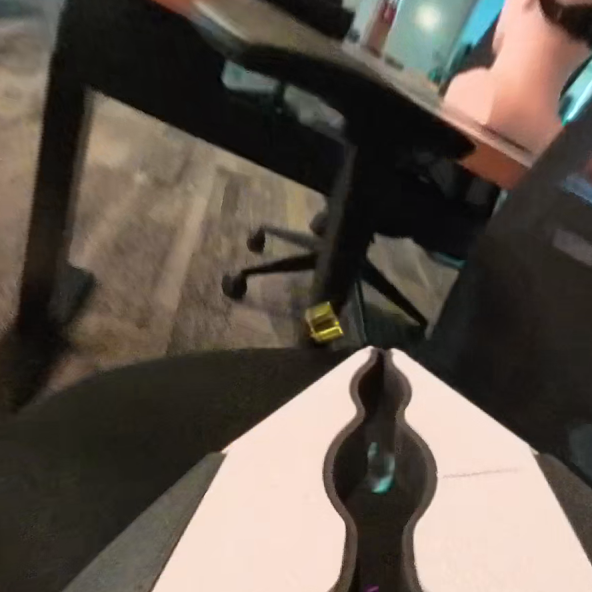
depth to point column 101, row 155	214.7 cm
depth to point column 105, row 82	62.4 cm
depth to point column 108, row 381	39.3 cm
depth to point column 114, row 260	152.6 cm
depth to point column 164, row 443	36.4 cm
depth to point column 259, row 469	9.0 cm
